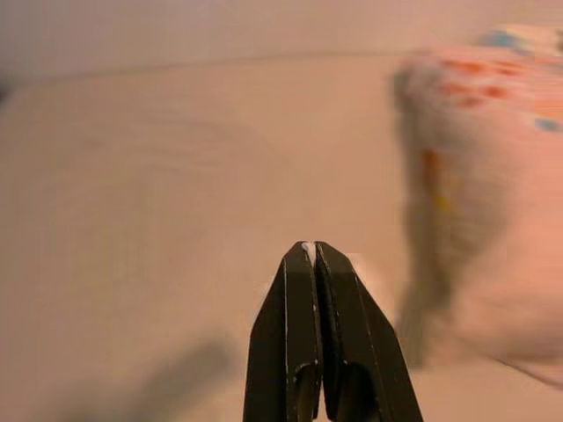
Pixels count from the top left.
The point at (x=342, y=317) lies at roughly 3.0 in from the camera.
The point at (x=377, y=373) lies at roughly 2.6 in from the camera.
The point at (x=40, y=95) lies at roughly 32.9 in from the camera.
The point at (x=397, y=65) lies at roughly 32.7 in from the camera.
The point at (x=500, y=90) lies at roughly 18.3 in from the camera.
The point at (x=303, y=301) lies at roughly 3.1 in from the camera.
